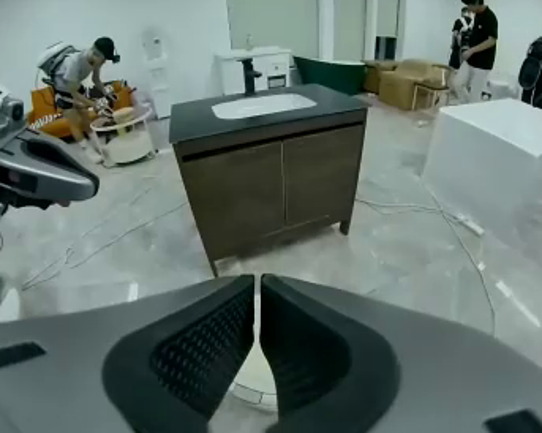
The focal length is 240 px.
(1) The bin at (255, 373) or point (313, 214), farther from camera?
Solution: Farther: point (313, 214)
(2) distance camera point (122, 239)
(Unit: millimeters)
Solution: 1390mm from the camera.
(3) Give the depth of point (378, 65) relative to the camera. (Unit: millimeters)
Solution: That's 3032mm.
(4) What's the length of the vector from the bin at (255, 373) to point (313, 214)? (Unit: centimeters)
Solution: I'd say 72.1cm.
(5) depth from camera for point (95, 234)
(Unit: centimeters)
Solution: 140.6cm, roughly.
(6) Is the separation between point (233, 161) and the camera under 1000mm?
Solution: yes
